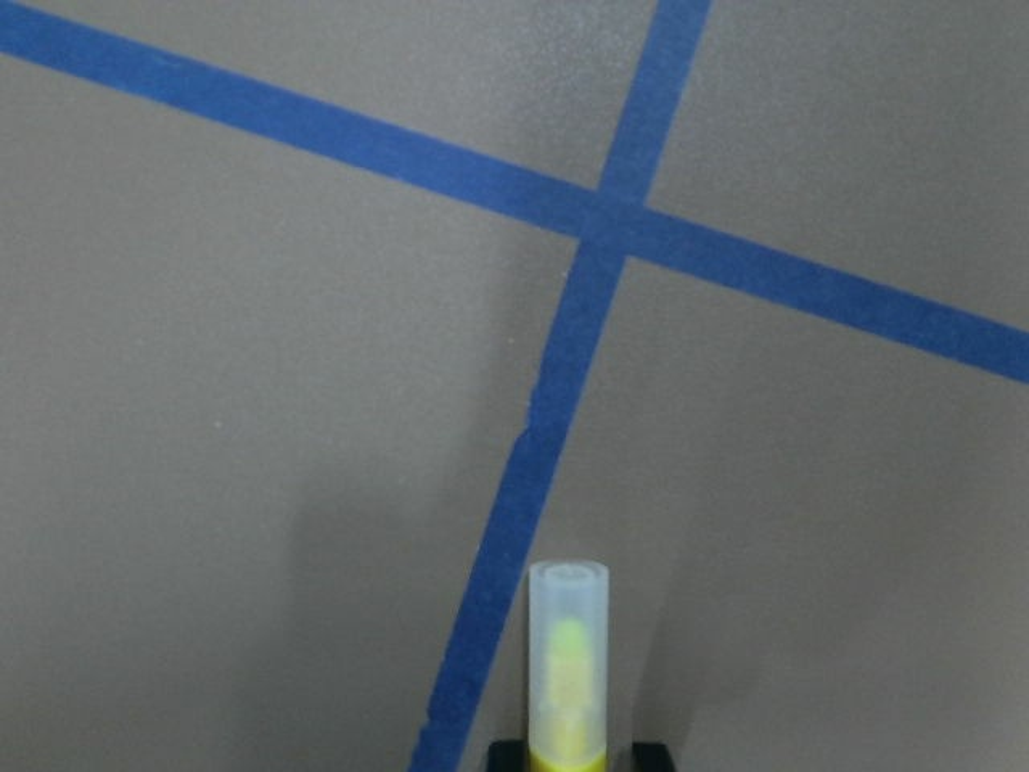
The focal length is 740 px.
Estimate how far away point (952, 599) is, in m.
0.157
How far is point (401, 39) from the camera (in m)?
0.147
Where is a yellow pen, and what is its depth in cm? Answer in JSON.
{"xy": [566, 660], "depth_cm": 14.8}
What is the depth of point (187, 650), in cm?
15.6
